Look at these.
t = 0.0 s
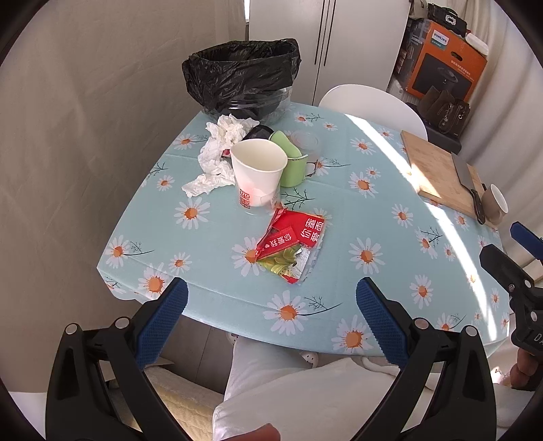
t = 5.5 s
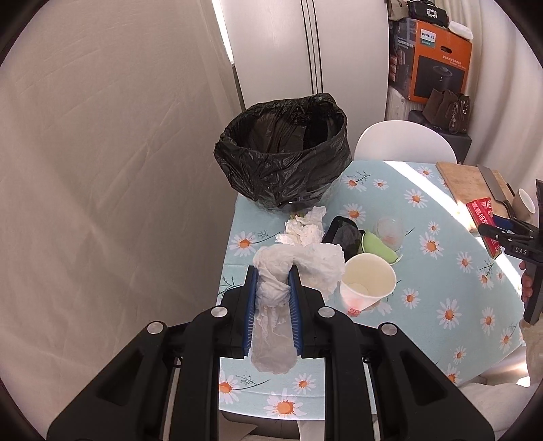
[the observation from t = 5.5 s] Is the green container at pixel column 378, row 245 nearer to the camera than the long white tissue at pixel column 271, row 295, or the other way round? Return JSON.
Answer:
{"result": "long white tissue"}
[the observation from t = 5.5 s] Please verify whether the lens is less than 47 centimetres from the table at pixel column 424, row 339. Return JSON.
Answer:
{"result": true}
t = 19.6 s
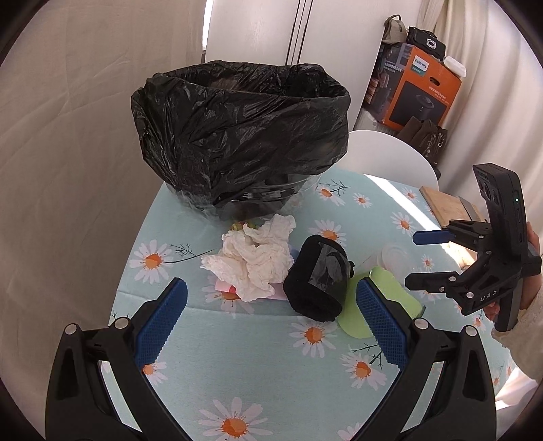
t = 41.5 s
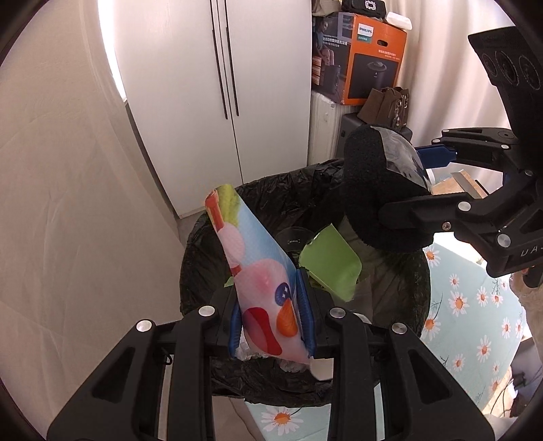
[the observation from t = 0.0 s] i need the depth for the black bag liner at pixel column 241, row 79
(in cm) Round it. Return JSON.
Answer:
{"result_cm": 32}
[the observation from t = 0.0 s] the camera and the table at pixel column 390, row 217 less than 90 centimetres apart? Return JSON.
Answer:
{"result": true}
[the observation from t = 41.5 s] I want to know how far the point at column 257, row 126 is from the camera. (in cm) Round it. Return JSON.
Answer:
{"result_cm": 111}
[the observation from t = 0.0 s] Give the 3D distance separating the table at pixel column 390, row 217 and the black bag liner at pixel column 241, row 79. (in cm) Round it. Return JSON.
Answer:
{"result_cm": 39}
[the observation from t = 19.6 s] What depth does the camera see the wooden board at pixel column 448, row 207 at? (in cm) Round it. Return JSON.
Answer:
{"result_cm": 41}
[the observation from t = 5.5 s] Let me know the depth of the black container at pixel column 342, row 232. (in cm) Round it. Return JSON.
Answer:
{"result_cm": 35}
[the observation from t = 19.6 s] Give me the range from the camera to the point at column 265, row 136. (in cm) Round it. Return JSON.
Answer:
{"result_cm": 15}
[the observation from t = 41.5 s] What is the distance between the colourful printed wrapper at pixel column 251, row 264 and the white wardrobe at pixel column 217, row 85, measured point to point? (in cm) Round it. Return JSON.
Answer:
{"result_cm": 106}
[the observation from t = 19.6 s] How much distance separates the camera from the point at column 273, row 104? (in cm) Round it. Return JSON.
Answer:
{"result_cm": 14}
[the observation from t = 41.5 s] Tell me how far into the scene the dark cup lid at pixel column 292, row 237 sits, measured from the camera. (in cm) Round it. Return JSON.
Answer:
{"result_cm": 29}
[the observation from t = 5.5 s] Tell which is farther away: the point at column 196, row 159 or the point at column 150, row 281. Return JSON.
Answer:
{"result": "point at column 196, row 159"}
